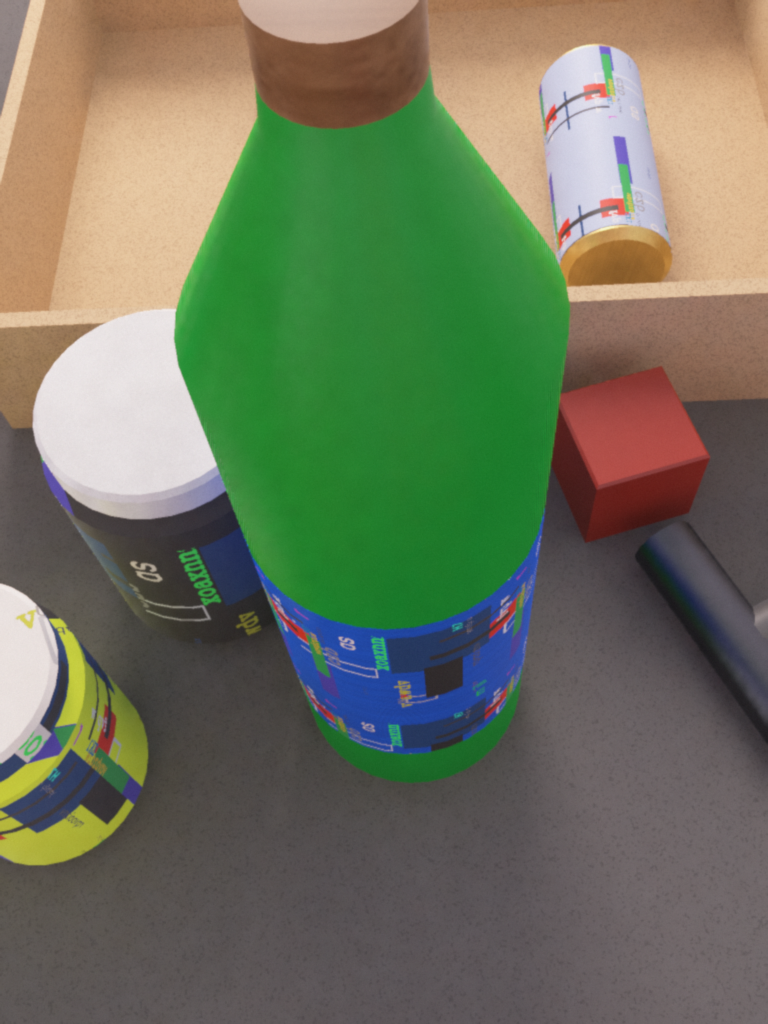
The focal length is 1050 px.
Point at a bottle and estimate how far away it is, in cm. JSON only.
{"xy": [378, 385], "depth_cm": 20.0}
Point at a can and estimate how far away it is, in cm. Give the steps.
Pixel: (602, 171)
Opposite edges: (547, 172), (654, 160)
Size in pixels = sqrt((654 - 547)^2 + (172 - 160)^2) = 108 px
Physical size: about 5.2 cm
Distance from the camera = focal length * physical size / size in pixels = 1050 * 5.2 / 108 = 50.6 cm
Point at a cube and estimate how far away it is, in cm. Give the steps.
Pixel: (626, 454)
Opposite edges: (607, 381), (648, 524)
Size in pixels = sqrt((648 - 607)^2 + (524 - 381)^2) = 149 px
Physical size: about 6.6 cm
Distance from the camera = focal length * physical size / size in pixels = 1050 * 6.6 / 149 = 46.5 cm
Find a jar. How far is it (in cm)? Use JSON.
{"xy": [147, 482], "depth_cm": 34.6}
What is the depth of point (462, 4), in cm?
63.5
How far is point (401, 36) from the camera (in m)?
0.16
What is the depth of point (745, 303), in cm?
43.2
